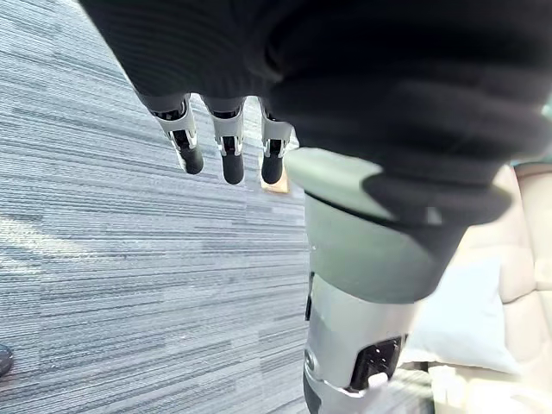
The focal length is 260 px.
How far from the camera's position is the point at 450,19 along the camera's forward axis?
0.139 ft

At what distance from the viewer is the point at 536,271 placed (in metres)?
1.117

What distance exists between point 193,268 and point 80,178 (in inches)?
12.62

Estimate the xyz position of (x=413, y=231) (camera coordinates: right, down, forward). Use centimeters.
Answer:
(3.0, 0.4, 6.1)

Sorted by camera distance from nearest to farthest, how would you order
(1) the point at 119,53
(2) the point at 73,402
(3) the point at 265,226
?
(1) the point at 119,53 → (2) the point at 73,402 → (3) the point at 265,226

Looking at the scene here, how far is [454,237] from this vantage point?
6.4 cm

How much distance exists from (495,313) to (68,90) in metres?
1.358

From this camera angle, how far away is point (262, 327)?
2.501ft

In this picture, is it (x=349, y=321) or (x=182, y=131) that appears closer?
(x=349, y=321)

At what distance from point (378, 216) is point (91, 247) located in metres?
0.668

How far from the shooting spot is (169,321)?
62.5 centimetres

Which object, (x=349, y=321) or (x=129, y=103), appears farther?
(x=129, y=103)

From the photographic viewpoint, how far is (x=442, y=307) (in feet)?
3.130

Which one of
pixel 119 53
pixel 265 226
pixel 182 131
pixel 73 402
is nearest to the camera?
pixel 119 53

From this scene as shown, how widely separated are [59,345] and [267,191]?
61.2 cm

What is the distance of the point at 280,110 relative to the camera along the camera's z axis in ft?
0.214

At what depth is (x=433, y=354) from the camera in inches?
38.57

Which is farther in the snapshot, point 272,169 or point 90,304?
point 90,304

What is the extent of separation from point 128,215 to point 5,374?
352 millimetres

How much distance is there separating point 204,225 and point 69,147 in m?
0.339

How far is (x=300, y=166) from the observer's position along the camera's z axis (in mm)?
68

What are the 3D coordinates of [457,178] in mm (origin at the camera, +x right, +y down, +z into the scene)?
(37, -8, 56)

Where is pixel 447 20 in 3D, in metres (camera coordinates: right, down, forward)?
(0.027, -0.032, 0.042)
